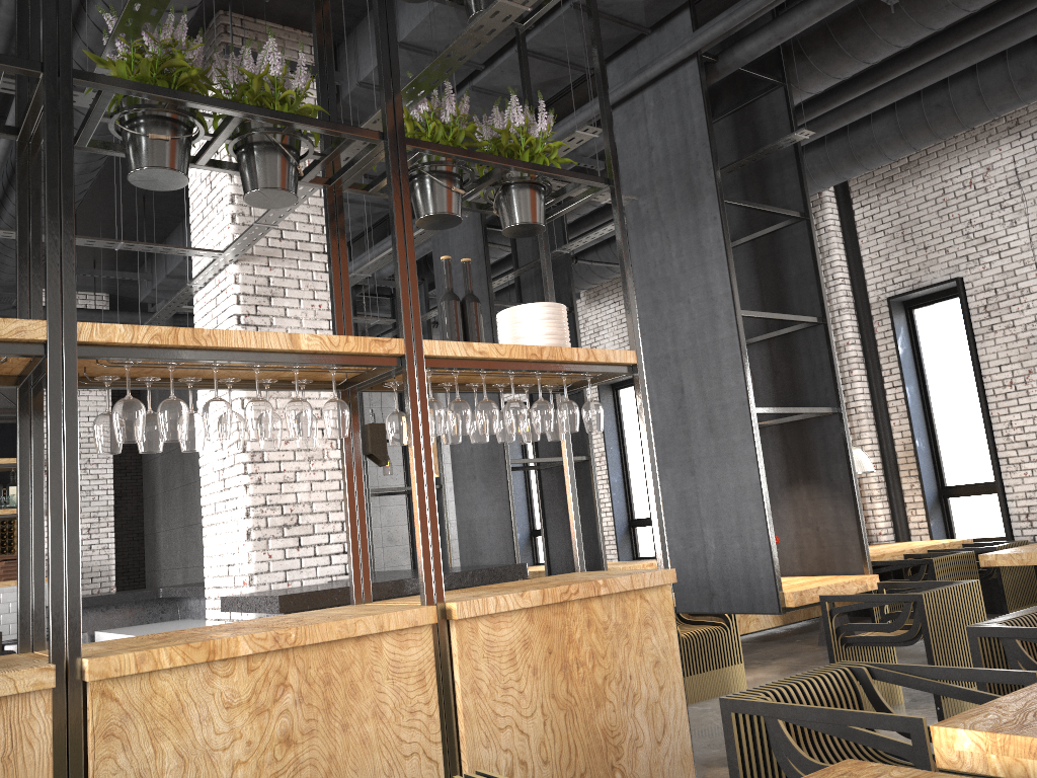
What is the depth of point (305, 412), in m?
3.529
